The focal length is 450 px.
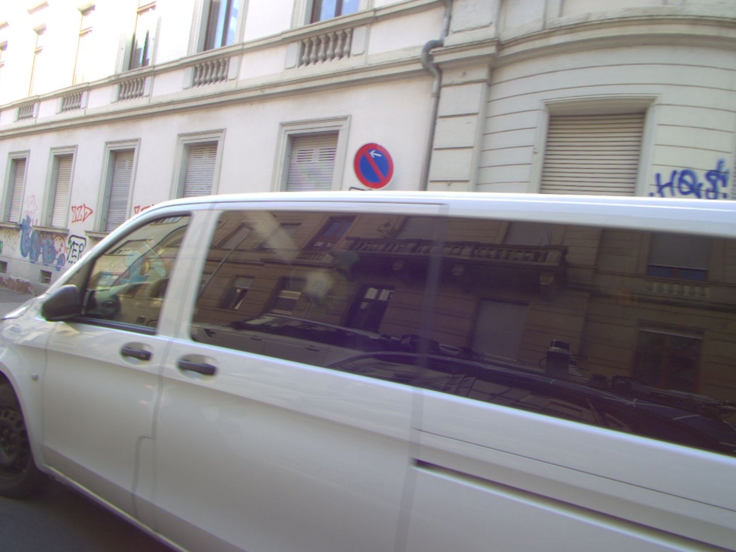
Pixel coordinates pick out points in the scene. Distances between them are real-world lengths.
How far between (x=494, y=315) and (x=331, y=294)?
1.90 feet

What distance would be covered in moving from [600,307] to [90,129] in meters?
12.7

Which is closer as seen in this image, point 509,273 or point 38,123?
point 509,273

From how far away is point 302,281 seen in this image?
1606 millimetres

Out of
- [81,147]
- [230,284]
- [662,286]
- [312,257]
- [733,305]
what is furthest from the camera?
[81,147]

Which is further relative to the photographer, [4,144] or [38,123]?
[4,144]

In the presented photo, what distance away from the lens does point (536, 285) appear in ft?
4.17

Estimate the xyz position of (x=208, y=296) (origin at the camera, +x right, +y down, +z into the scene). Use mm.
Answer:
(-699, 87, 1989)

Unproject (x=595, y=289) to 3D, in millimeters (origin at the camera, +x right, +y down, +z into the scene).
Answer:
(600, 34, 1192)

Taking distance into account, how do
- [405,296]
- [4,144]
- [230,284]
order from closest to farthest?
[405,296]
[230,284]
[4,144]

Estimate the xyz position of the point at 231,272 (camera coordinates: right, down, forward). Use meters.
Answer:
(-0.59, -0.01, 1.94)

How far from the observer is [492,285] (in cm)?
132

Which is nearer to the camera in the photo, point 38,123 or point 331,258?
point 331,258

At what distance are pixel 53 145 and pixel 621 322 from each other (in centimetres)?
1443

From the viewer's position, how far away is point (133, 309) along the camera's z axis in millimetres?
2843

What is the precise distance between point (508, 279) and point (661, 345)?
0.40 m

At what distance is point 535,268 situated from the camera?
49.8 inches

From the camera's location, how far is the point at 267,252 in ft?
5.93

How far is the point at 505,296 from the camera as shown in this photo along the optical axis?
50.6 inches

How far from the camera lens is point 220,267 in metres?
2.11

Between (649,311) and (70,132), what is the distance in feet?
45.0

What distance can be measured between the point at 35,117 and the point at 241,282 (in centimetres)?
1472

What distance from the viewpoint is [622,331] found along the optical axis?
1.12 m
